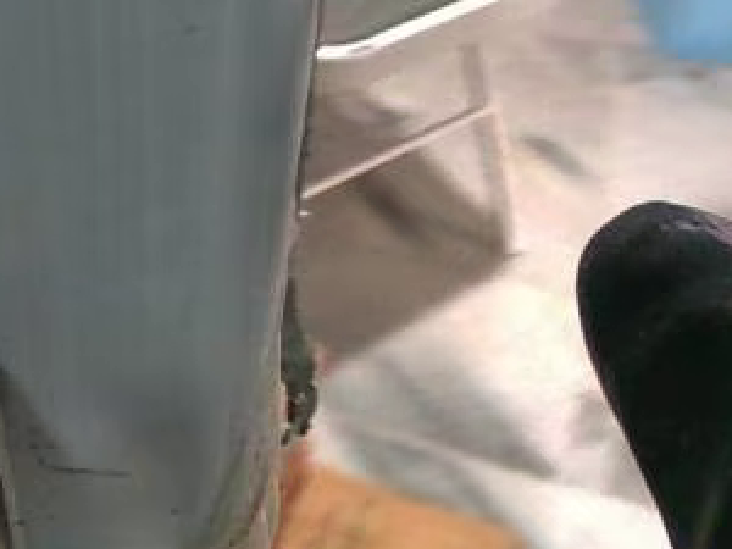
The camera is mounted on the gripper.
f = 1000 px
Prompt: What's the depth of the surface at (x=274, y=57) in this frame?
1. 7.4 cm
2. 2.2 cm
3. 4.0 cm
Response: 1

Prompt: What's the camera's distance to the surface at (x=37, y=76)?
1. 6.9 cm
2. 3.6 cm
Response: 1

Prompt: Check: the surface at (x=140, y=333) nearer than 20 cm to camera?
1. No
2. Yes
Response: 2

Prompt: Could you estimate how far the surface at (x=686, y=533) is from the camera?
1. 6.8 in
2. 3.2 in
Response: 2

